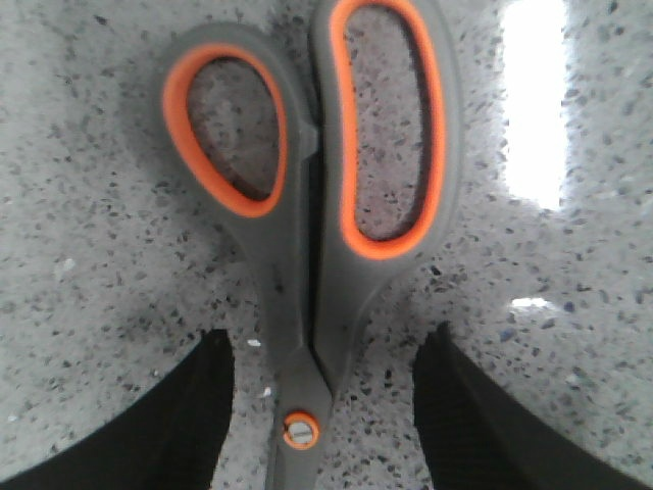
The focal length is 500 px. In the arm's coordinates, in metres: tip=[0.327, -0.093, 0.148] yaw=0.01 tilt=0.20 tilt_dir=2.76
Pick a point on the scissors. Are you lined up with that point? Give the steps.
Scissors: pixel (313, 311)
Spot straight below the gripper: (337, 328)
Error right in the image ~ -0.007 m
Error up in the image ~ 0.003 m
Image right, in the arm's axes = (cos(yaw), sin(yaw)) = (cos(0.01), sin(0.01)) = (1.000, 0.010)
Image up, in the arm's axes = (-sin(yaw), cos(yaw)) = (-0.010, 1.000)
Move = error right * image right + error up * image up = -0.007 * (1.000, 0.010) + 0.003 * (-0.010, 1.000) = (-0.007, 0.003) m
Goal = tip + move = (0.327, -0.093) + (-0.007, 0.003) = (0.320, -0.090) m
Distance to move = sqrt((-0.007)**2 + 0.003**2) = 0.008 m
Lined up (within 0.02 m)? 0.008 < 0.02, so yes
